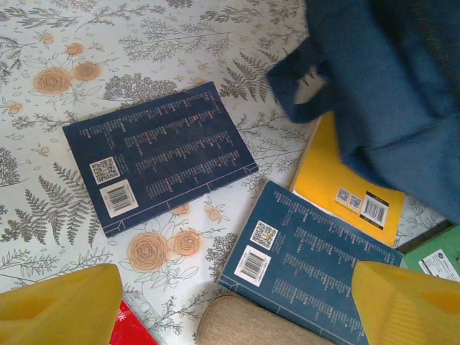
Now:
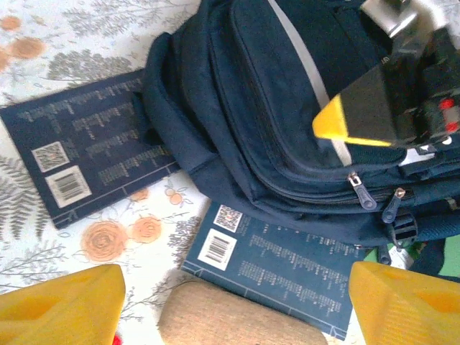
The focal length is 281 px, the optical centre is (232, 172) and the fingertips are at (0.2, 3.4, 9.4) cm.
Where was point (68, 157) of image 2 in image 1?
[119, 171]
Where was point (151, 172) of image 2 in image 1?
[193, 188]
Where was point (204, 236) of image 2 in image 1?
[240, 252]
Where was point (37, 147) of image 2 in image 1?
[94, 161]
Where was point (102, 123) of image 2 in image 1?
[150, 141]
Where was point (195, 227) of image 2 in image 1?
[231, 243]
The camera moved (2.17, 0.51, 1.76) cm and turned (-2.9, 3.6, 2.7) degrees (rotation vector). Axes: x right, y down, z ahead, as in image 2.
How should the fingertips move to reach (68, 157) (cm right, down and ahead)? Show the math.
In image 1: (119, 171)
Lens distortion: small
Corrected for the turn = (119, 171) rotated by (2.9, -3.6, -2.7) degrees = (98, 162)
Disparity in x = 98 − 68 = 30 px
Pixels from centre = 98 − 232 = -134 px
Depth = (focal length × move right − pixels from centre × move ahead) ÷ disparity = (281 × 2.17 − (-134) × 1.76) ÷ 30 = (609.77 − (-235.84)) ÷ 30 = 845.61 ÷ 30 = 28.2 cm
Right of the camera ≈ -16.6 cm
Down from the camera ≈ -1.6 cm
From the fingertips = (right, down, depth) − fingertips = (-16.6, -1.6, 28.2) − (0.2, 3.4, 9.4) = (-16.8, -5.0, 18.8) cm
If I closed now, would that point be between the fingertips? no
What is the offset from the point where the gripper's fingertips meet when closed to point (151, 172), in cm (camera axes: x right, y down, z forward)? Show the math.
In image 1: (193, 188)
Lens distortion: small
Corrected for the turn = (193, 188) rotated by (2.9, -3.6, -2.7) degrees = (175, 176)
Disparity in x = 175 − 151 = 24 px
Pixels from centre = 175 − 232 = -57 px
Depth = (focal length × move right − pixels from centre × move ahead) ÷ disparity = (281 × 2.17 − (-57) × 1.76) ÷ 24 = (609.77 − (-100.32)) ÷ 24 = 710.09 ÷ 24 = 29.6 cm
Right of the camera = (x − centre x) × depth ÷ focal length = (151 − 232) × 29.6 ÷ 281 = -8.5 cm
Down from the camera = (y − centre y) × depth ÷ focal length = (172 − 172) × 29.6 ÷ 281 = 0.0 cm
From the fingertips = (right, down, depth) − fingertips = (-8.5, 0.0, 29.6) − (0.2, 3.4, 9.4) = (-8.7, -3.4, 20.2) cm
If I closed now, would that point be between the fingertips? no
